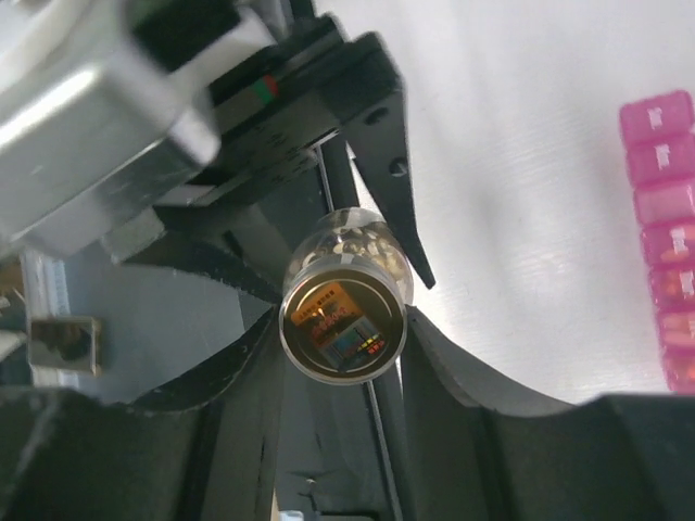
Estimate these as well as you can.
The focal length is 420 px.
Pixel (x=100, y=304) or pixel (x=150, y=156): which one is farther away from the camera?
=> The farther one is pixel (x=100, y=304).
Give the depth of pixel (x=250, y=176) relative to the camera.
=> I'd estimate 16.6cm.
how far apart pixel (x=123, y=314) and pixel (x=328, y=506)
=> Somewhere around 36.4cm.
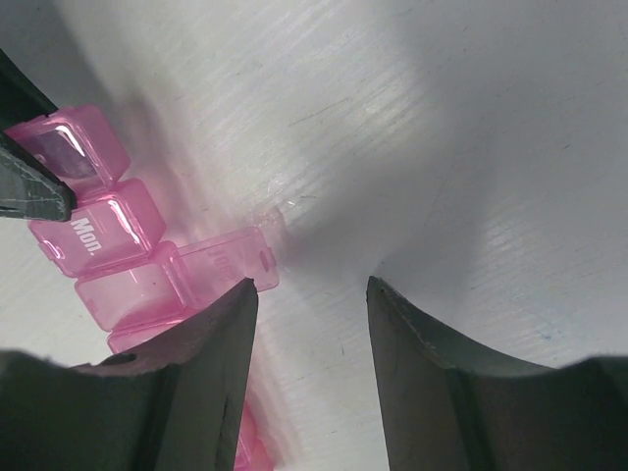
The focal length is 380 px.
Pixel (x=236, y=313) or pixel (x=382, y=436): which one is farther away from the camera?
=> The farther one is pixel (x=382, y=436).
Give the depth of pixel (x=505, y=187) relative to the camera.
=> I'd estimate 12.5cm.
how far apart pixel (x=233, y=306) and pixel (x=597, y=22)
=> Somewhere around 12.8cm.
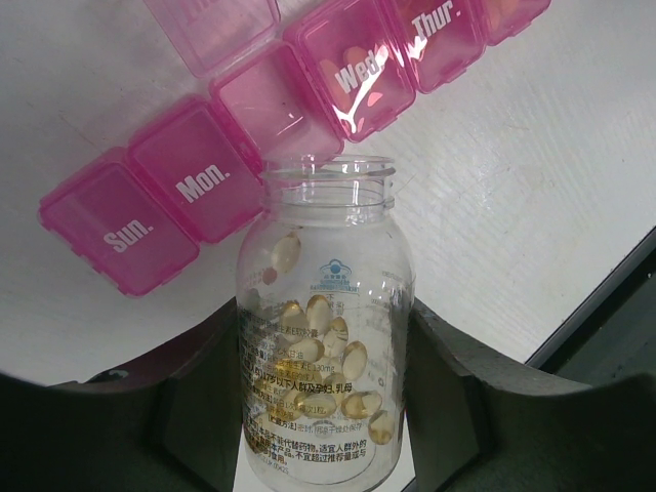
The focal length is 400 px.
Pixel (x=485, y=197) or pixel (x=332, y=326): which one is farther away from the camera?
=> The farther one is pixel (x=485, y=197).
Give the depth of pixel (x=557, y=323) relative to the camera.
=> I'd estimate 26.0cm.
how far apart pixel (x=442, y=421) and pixel (x=638, y=346)
=> Somewhere around 30.7cm.
